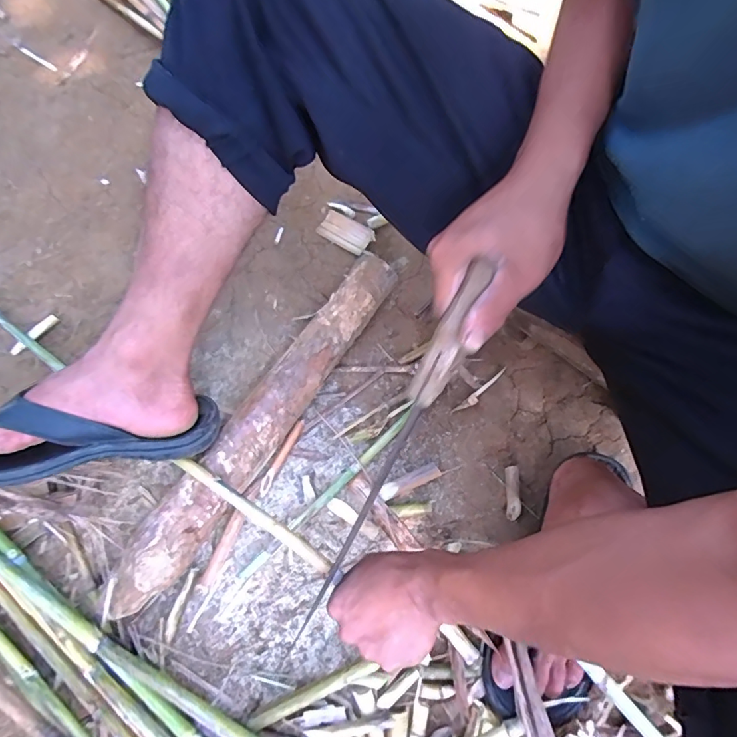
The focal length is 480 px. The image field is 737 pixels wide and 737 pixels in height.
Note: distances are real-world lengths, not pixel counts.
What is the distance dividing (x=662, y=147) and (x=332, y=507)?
453mm

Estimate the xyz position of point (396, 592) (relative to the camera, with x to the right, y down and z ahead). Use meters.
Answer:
(0.023, 0.184, 0.393)

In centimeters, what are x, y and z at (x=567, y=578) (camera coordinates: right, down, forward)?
(11.0, 11.6, 26.5)

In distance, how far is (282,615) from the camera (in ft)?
1.693

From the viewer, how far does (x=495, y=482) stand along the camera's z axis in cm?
57.7

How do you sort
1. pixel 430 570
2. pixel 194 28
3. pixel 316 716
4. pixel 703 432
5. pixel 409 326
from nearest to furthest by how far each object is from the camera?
1. pixel 703 432
2. pixel 430 570
3. pixel 194 28
4. pixel 316 716
5. pixel 409 326

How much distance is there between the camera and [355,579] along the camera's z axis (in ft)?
1.355

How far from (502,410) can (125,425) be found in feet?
1.435

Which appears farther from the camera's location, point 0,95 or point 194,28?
point 0,95

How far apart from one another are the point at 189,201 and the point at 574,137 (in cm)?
33.8

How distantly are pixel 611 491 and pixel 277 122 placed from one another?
0.460 m

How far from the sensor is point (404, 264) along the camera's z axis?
70.9 centimetres

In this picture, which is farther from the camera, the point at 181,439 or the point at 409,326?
the point at 409,326

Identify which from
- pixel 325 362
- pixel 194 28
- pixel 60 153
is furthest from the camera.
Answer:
pixel 60 153

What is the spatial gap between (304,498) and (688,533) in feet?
1.325

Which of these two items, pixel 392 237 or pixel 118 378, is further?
pixel 392 237

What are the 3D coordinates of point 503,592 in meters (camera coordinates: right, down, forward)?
(0.086, 0.142, 0.305)

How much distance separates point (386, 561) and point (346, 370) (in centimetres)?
27.5

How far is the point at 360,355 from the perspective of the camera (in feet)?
2.109

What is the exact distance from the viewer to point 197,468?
0.520m

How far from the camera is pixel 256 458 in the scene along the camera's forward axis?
1.776 ft

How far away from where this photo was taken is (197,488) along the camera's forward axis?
0.518 meters

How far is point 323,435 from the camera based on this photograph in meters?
0.593
